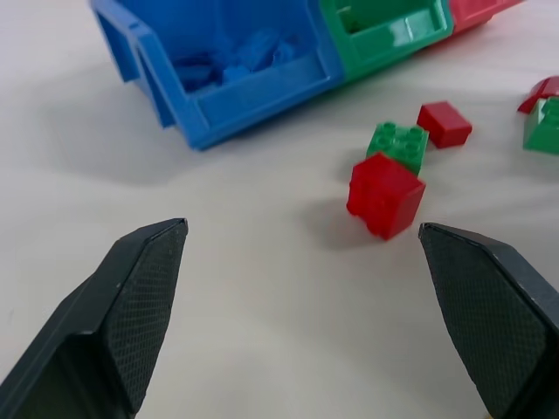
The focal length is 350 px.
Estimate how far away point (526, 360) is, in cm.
6.1
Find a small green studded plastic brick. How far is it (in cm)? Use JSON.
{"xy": [542, 122], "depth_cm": 21.8}
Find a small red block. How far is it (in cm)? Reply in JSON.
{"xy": [385, 191], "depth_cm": 17.2}
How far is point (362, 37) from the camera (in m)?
0.26
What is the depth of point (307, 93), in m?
0.25
